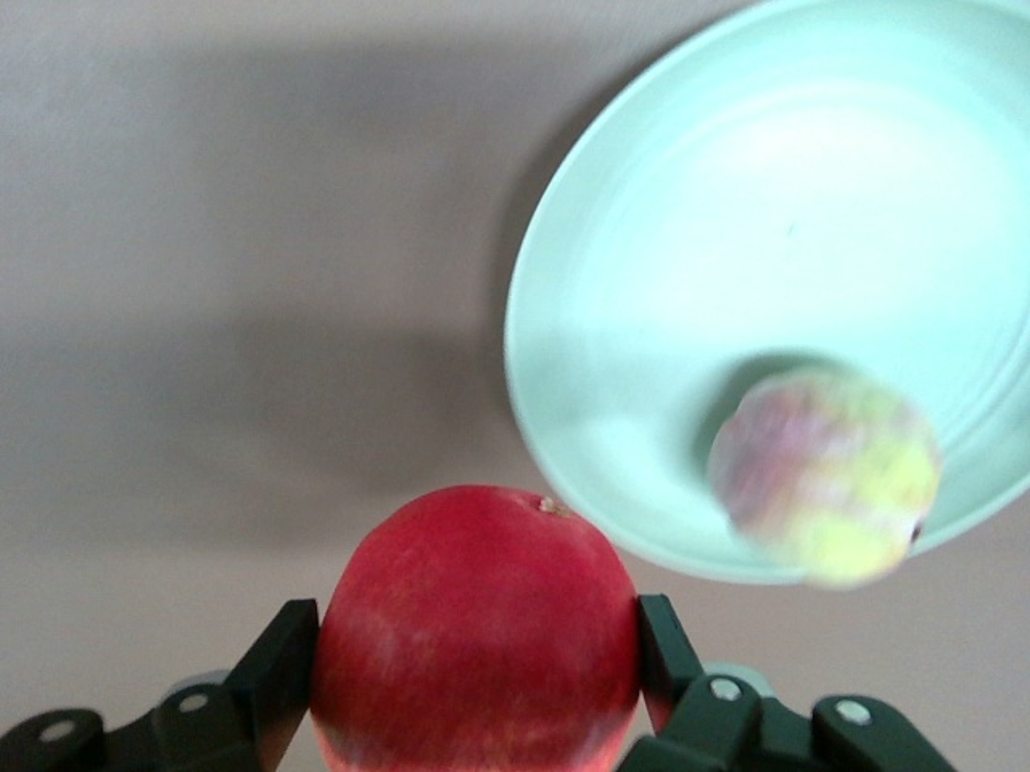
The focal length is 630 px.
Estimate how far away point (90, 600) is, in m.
0.336
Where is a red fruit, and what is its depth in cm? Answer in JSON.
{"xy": [477, 620], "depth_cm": 11.7}
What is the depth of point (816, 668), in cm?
33.6
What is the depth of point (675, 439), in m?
0.271
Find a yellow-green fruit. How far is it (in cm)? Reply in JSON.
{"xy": [828, 473], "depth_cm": 20.4}
